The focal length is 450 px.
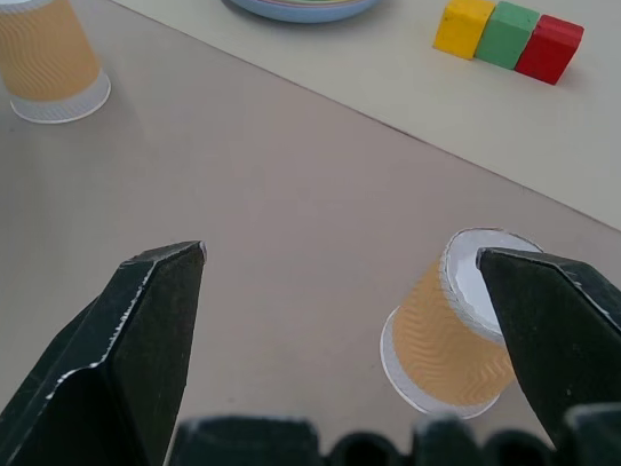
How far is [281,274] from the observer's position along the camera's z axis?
27.7 cm

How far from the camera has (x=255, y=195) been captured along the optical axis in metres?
0.312

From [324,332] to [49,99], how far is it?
10.06 inches

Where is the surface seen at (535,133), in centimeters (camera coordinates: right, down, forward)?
(18.8, -8.3, 37.5)

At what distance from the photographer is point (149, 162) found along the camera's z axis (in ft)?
1.058

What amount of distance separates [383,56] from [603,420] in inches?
16.38

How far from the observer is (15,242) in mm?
274

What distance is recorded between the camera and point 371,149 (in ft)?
1.144

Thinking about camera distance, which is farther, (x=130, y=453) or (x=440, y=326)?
(x=440, y=326)

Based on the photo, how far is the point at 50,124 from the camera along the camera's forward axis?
0.336 m

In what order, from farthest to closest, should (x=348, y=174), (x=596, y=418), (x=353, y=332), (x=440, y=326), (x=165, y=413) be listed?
(x=348, y=174) > (x=353, y=332) > (x=440, y=326) > (x=165, y=413) > (x=596, y=418)

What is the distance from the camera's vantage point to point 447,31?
0.418 m

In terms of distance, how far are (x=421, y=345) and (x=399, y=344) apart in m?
0.021

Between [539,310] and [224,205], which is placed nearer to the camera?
[539,310]

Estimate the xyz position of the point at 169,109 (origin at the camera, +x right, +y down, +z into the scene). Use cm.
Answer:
(-11.1, -9.8, 35.7)

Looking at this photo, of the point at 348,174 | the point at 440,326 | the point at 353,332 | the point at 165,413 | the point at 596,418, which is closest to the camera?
the point at 596,418

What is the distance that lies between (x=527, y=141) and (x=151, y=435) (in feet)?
1.239

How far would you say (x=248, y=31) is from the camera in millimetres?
427

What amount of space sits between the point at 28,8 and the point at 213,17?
0.633 feet

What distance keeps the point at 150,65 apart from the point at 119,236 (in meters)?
0.181

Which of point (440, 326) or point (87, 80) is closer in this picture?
point (440, 326)

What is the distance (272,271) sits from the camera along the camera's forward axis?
27.7cm

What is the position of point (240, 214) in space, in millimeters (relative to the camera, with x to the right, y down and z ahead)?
(-46, -12, 301)
